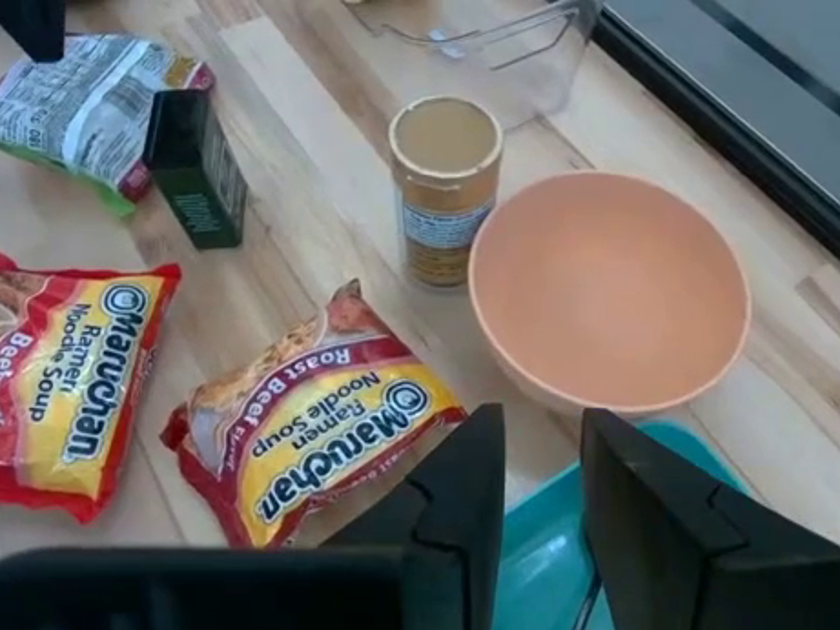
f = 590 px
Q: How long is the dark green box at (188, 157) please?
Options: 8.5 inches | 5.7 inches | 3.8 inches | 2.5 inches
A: 3.8 inches
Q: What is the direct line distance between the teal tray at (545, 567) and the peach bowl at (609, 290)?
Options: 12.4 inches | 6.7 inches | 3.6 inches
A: 6.7 inches
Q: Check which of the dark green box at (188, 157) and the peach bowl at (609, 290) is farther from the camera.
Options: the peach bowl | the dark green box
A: the peach bowl
